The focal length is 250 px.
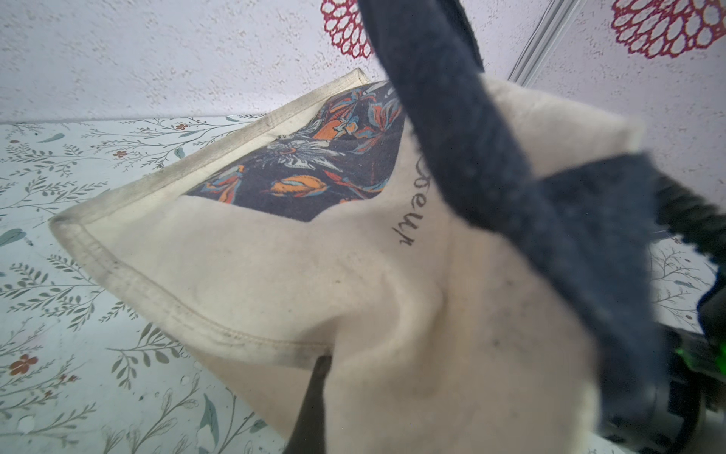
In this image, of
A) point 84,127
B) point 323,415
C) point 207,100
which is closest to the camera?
point 323,415

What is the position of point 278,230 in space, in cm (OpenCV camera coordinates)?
(-2.7, 0.2, 10.3)

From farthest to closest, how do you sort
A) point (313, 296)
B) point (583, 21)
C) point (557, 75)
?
point (557, 75)
point (583, 21)
point (313, 296)

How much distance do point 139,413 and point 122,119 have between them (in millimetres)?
416

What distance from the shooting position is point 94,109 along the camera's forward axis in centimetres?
40.4

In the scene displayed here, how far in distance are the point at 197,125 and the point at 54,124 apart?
7.37 inches

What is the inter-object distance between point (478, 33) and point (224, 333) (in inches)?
26.84

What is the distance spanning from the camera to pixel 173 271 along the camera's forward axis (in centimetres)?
10.1

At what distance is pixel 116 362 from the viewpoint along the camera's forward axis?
20.0cm

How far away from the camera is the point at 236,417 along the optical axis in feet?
0.617

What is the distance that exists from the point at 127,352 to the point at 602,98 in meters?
0.890

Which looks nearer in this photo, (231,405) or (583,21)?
(231,405)

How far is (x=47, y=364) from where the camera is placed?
192 millimetres

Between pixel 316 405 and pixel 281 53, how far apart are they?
0.506 m

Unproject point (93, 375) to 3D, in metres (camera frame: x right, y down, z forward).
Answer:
(-0.191, 0.108, 0.193)

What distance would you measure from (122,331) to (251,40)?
417mm

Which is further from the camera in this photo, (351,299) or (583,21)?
(583,21)

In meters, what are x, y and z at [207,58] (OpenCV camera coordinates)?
(-0.222, -0.251, 0.411)

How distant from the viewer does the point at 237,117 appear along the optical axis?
44.6 cm

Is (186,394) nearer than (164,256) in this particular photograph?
No

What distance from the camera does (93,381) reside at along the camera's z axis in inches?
7.49

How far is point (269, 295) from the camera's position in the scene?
0.090 meters

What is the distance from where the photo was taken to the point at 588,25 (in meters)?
0.547
